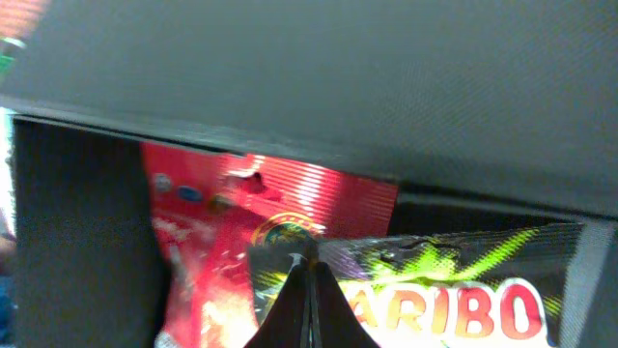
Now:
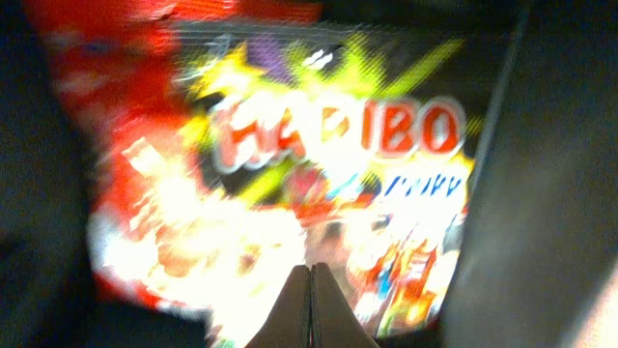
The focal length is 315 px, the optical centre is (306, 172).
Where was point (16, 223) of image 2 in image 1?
out of view
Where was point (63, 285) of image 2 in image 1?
out of view
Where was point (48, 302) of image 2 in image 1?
out of view
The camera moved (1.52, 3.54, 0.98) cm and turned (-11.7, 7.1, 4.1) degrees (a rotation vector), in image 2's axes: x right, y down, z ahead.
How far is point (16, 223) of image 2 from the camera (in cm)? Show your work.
In image 1: out of view, so can't triangulate
Depth by eye ≈ 12.3 cm
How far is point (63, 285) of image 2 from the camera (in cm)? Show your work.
In image 1: out of view, so can't triangulate
Depth by eye ≈ 14.6 cm
